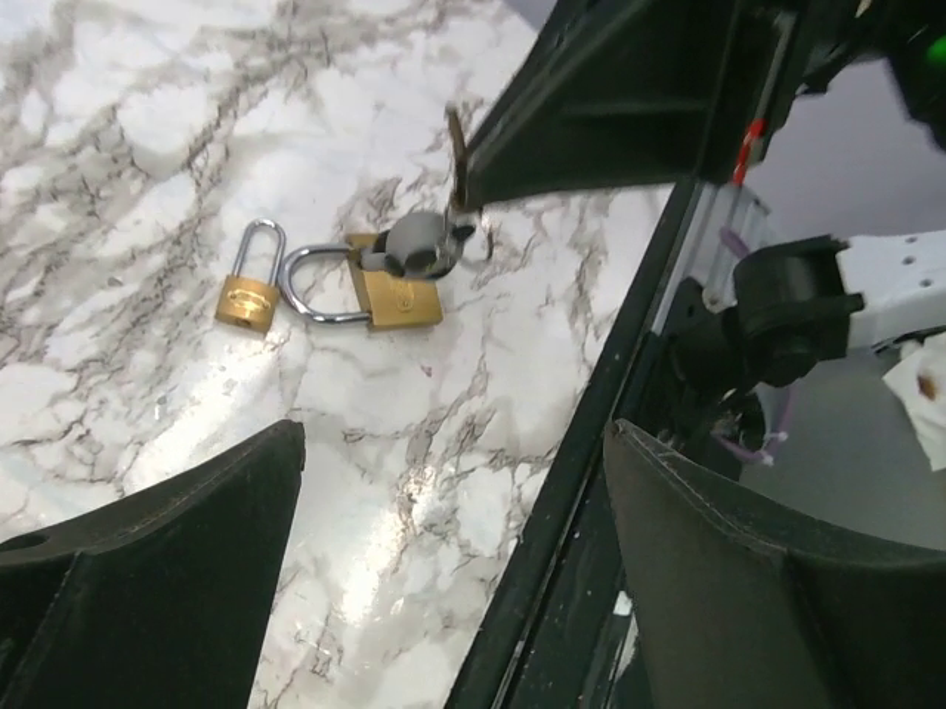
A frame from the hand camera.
Is the list [the smaller padlock at [249, 296], the larger brass padlock at [401, 300]] already sorted by image x from smallest to largest, with x growing rightward?
=> yes
From the camera's view, to sweep the smaller padlock at [249, 296] away from the gripper, do you sweep to the right?
=> no
